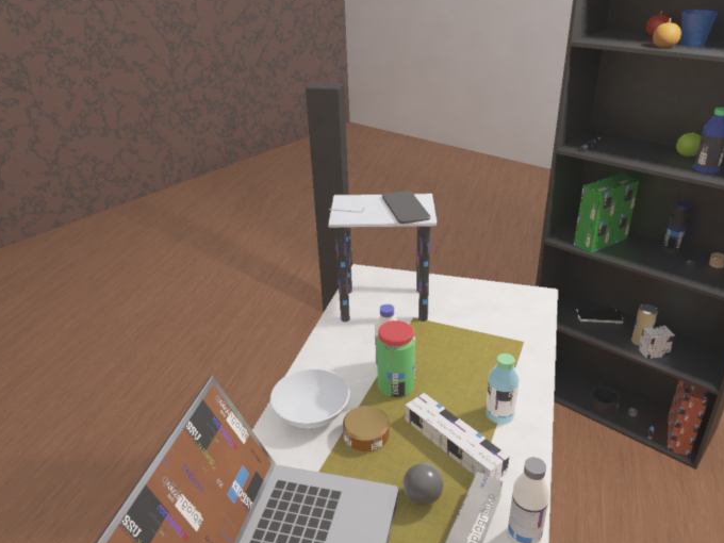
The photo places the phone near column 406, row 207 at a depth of 52.1 inches.
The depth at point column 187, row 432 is 35.1 inches.
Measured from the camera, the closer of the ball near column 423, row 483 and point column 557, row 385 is the ball near column 423, row 483.
